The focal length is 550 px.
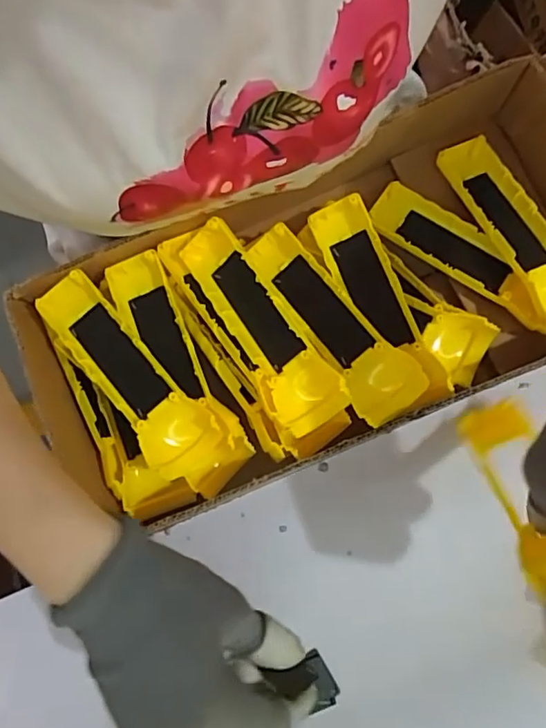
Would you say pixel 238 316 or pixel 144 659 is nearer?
pixel 144 659

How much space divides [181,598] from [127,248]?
0.819ft

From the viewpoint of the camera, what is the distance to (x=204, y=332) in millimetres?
414

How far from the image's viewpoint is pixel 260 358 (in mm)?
394

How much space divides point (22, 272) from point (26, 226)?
4.26 inches

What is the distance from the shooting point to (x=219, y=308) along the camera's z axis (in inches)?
15.79

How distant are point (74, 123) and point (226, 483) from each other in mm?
258

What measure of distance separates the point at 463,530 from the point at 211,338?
0.739 ft

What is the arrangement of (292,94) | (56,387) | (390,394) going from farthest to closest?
(56,387), (390,394), (292,94)

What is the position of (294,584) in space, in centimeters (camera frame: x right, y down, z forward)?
(1.5, 15.0, 37.7)

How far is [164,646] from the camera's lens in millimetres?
245

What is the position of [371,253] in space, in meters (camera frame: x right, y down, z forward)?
(0.074, -0.083, 0.419)

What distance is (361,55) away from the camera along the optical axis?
10.40 inches

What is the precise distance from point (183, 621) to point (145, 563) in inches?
1.23

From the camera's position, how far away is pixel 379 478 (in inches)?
15.63

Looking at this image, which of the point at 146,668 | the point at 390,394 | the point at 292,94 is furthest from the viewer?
the point at 390,394

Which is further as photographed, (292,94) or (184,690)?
(292,94)

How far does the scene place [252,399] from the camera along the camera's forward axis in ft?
1.322

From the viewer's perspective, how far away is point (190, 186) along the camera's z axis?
29.3 centimetres

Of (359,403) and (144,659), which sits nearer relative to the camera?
(144,659)

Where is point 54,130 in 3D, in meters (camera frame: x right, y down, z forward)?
(-0.099, -0.106, 0.252)

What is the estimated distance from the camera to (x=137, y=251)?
409 millimetres

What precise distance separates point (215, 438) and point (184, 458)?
0.025 meters
